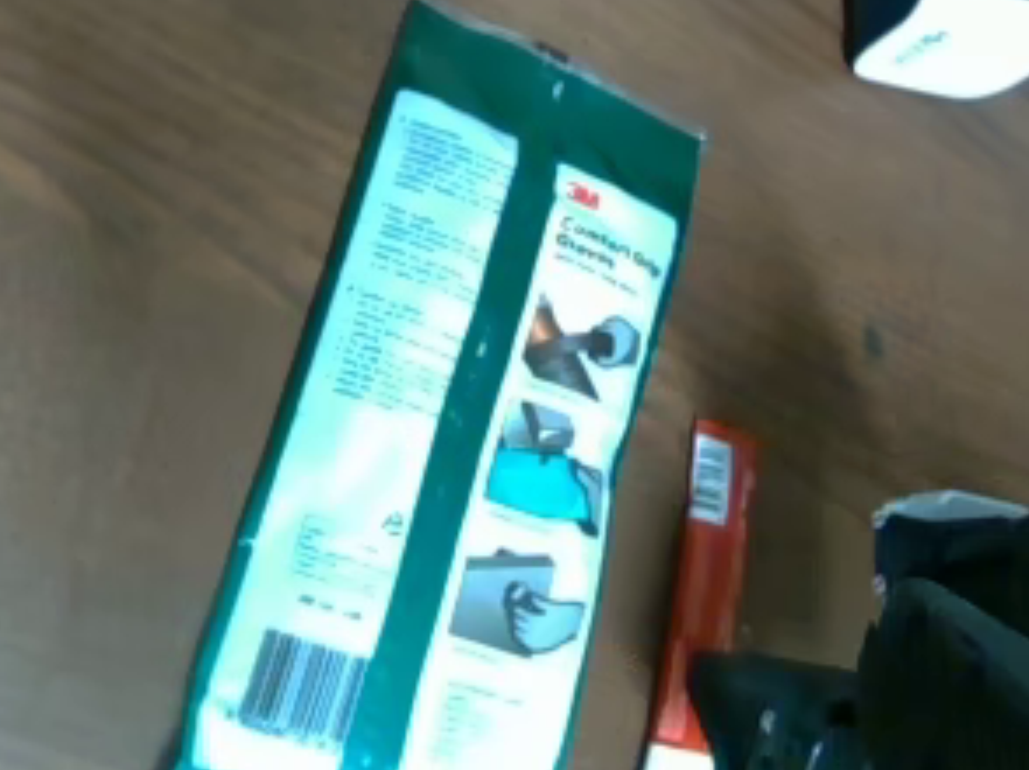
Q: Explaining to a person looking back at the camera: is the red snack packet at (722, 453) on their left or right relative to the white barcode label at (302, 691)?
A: left
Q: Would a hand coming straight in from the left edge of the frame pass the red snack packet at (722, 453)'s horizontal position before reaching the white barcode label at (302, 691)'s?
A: no
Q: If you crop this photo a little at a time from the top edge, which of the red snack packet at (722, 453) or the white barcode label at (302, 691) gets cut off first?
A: the red snack packet
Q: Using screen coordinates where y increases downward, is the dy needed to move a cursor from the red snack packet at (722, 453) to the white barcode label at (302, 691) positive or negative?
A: positive
